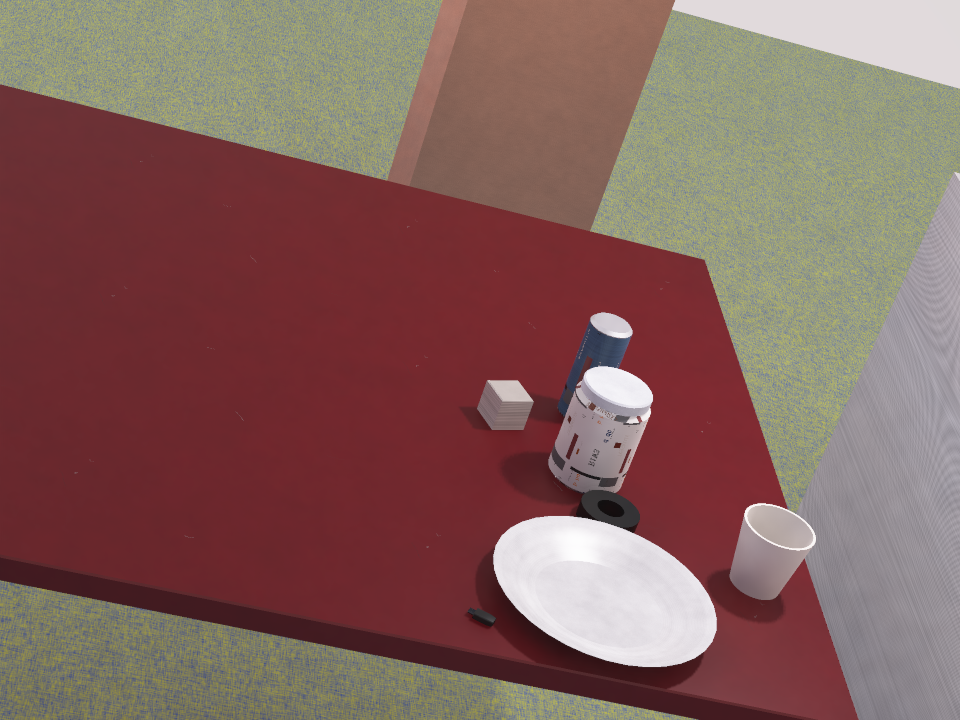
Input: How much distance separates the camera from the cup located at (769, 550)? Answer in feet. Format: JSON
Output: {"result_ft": 7.0}
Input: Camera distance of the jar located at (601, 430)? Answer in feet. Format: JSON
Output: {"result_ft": 7.2}
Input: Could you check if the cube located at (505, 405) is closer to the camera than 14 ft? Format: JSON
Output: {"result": true}
